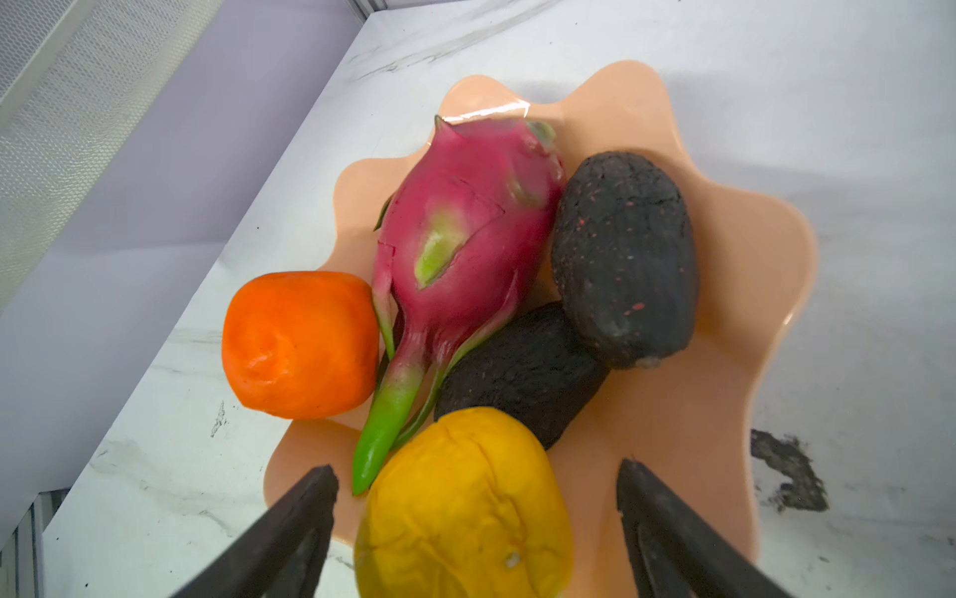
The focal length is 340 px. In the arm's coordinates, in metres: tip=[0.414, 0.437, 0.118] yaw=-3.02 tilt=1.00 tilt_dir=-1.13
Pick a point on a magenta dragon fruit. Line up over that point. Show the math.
Magenta dragon fruit: at (465, 223)
Spot straight below the gripper: (473, 484)
Offset right in the picture ≈ -0.006 m
Offset up in the picture ≈ 0.090 m
Picture right, in the arm's axes = (cos(yaw), sin(yaw)) = (cos(-3.02), sin(-3.02)) = (-0.993, -0.121)
Picture up, in the arm's axes = (-sin(yaw), cos(yaw)) = (0.121, -0.993)
Move = offset right × picture right + offset up × picture up = -0.006 × (-0.993, -0.121) + 0.090 × (0.121, -0.993) = (0.017, -0.089) m
Goal = tip + move = (0.414, 0.437) + (0.017, -0.089) = (0.431, 0.348) m
Distance to move = √(0.017² + (-0.089)²) = 0.091 m
Lined up before moving (within 0.02 m)? 0.091 ≥ 0.02, so no
